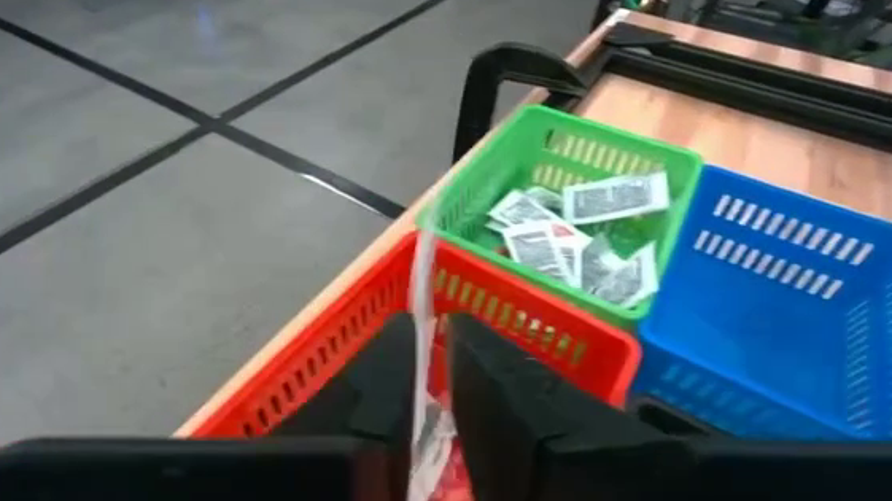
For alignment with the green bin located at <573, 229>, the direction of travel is right.
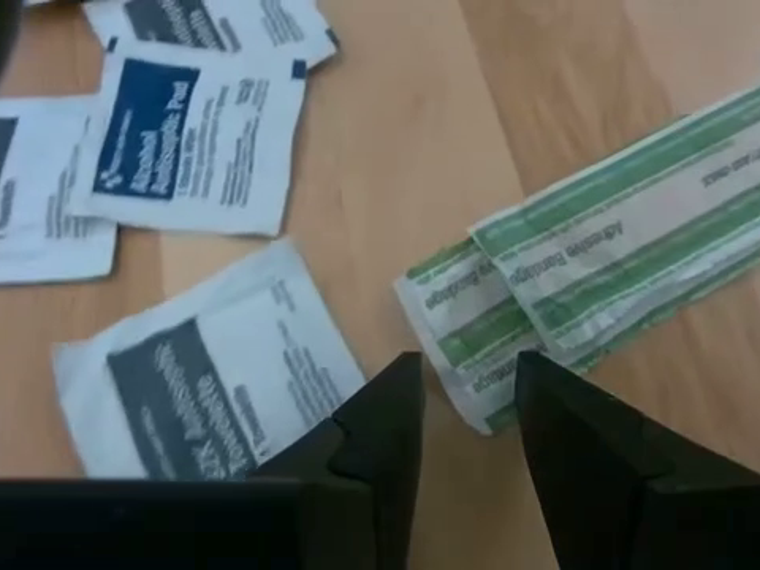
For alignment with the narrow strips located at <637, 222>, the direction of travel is right.
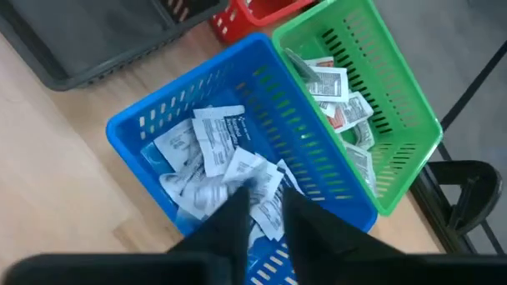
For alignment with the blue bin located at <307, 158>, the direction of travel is right.
